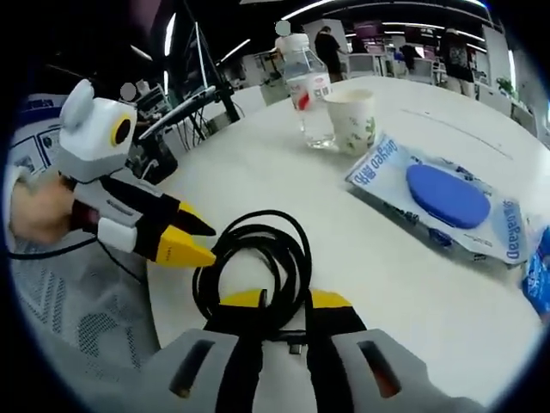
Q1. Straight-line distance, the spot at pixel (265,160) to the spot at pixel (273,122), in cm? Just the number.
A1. 19.7

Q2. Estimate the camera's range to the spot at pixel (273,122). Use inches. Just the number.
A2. 16.6

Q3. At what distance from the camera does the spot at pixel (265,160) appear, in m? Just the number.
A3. 0.284

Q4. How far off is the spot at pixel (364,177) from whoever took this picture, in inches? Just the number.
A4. 6.9

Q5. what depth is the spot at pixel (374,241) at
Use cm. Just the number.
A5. 13.7

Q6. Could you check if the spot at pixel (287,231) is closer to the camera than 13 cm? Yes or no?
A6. No

